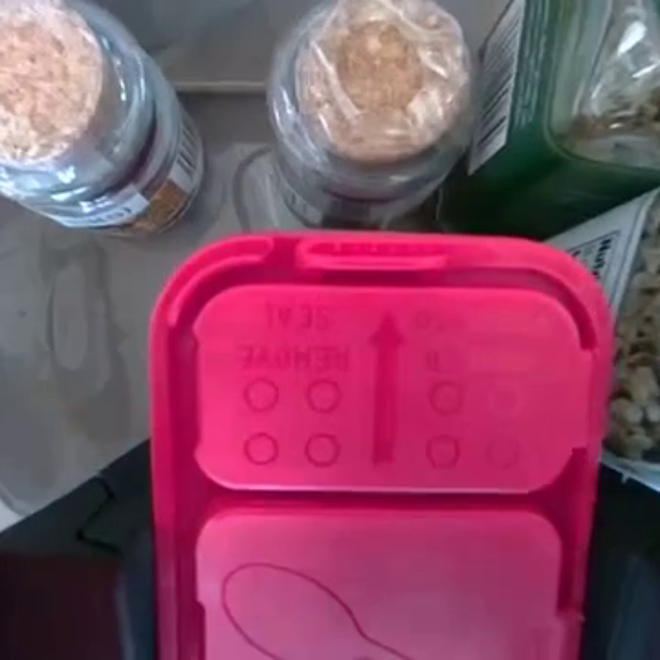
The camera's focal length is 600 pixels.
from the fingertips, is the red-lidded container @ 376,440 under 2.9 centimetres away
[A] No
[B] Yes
[A]

